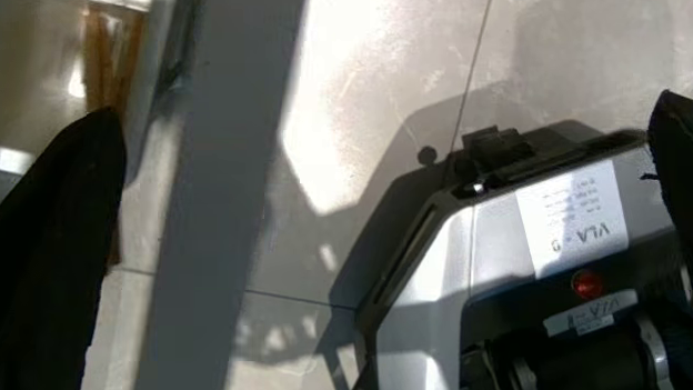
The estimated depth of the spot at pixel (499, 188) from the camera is 0.720 metres.
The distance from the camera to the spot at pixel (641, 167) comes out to 0.707 metres.
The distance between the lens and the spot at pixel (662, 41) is 0.958 metres.
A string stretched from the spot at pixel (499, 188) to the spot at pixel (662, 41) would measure 0.407 metres.
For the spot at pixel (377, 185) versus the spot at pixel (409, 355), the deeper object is the spot at pixel (377, 185).
